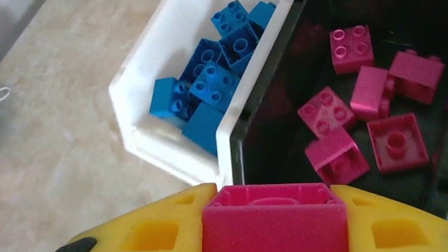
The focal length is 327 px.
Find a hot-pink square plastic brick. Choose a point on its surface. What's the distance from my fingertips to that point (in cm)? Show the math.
Where the fingertips would meet: pixel (267, 203), depth ≈ 9.3 cm
Hot-pink square plastic brick: pixel (275, 225), depth ≈ 6.4 cm
Forward = object depth - fingertip depth = 6.4 - 9.3 = -2.9 cm
Right of the fingertips ≈ 0.1 cm
Down from the fingertips ≈ -0.7 cm
Total distance = √(forward² + right² + down²) = √((-2.9)² + 0.1² + (-0.7)²) = 3.0 cm
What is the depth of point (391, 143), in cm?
21.7
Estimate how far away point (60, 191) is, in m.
0.33
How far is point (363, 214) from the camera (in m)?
0.07
